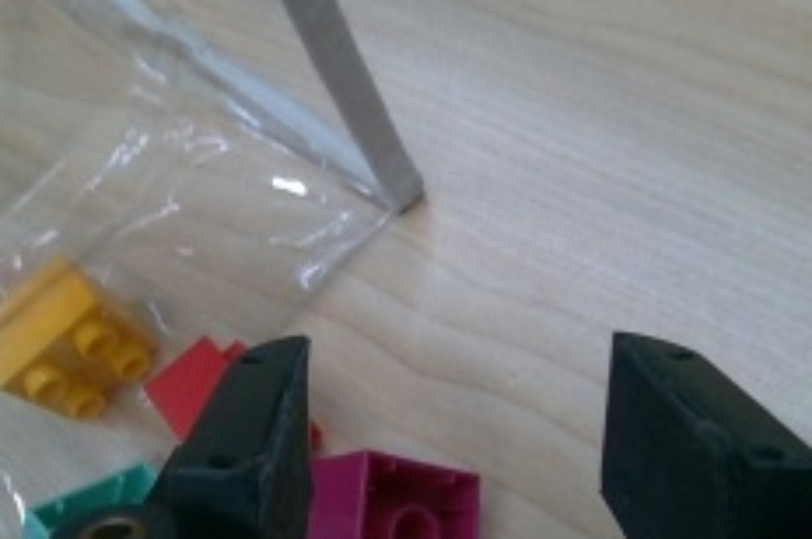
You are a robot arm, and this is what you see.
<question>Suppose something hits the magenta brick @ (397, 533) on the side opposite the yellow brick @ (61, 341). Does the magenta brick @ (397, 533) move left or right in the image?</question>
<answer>left</answer>
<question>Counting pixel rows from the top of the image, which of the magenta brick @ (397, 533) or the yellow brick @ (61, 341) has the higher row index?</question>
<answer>the magenta brick</answer>
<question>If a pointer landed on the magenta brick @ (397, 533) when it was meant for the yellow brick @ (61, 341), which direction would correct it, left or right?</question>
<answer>left</answer>
